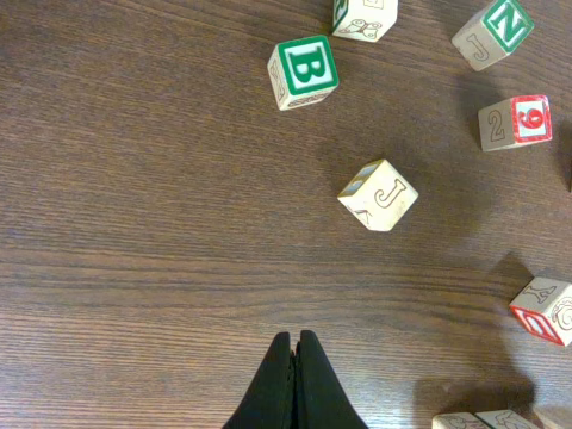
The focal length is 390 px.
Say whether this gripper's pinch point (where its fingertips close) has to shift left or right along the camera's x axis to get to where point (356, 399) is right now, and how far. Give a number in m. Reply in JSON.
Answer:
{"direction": "right", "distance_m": 0.044}

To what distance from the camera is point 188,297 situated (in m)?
0.229

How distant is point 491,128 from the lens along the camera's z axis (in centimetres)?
25.8

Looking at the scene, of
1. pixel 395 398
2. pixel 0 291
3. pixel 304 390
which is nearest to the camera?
pixel 304 390

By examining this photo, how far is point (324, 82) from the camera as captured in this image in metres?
0.215

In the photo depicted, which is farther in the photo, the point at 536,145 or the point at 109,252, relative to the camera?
the point at 536,145

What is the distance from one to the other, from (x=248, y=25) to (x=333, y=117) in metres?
0.076

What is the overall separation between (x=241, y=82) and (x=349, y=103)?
70 mm

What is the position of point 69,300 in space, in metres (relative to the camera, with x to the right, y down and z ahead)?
(-0.119, 0.048, 0.216)

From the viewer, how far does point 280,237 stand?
24.0 centimetres

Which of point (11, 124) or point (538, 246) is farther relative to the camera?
point (538, 246)

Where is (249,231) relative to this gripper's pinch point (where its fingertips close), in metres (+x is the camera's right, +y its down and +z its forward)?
(-0.024, -0.024, 0.141)

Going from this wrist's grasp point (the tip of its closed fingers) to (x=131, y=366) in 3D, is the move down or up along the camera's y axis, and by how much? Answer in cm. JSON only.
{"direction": "down", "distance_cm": 5.3}

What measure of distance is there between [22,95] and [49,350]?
0.139 m

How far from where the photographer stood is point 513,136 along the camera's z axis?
0.242m

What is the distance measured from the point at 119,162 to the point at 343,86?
5.70 inches

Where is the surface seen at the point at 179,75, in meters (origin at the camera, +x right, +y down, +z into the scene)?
(-0.062, -0.081, 0.229)

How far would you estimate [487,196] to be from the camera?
0.889ft

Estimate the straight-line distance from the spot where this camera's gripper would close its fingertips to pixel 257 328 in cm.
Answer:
14.8

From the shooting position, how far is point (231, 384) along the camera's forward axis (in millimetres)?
233

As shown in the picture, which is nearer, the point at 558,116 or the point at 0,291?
the point at 0,291

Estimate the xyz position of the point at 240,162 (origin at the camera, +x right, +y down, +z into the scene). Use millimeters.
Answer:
(-28, -31, 236)

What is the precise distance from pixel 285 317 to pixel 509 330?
16.8 cm

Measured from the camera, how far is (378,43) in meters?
0.255

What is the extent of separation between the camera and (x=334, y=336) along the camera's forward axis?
247mm

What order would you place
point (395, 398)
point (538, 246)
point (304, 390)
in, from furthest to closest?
1. point (538, 246)
2. point (395, 398)
3. point (304, 390)

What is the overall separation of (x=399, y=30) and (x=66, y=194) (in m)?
0.232
